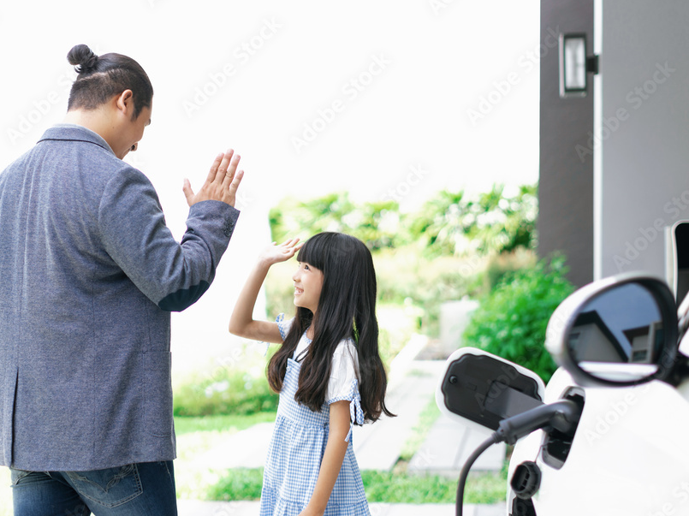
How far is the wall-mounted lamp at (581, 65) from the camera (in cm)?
342.4
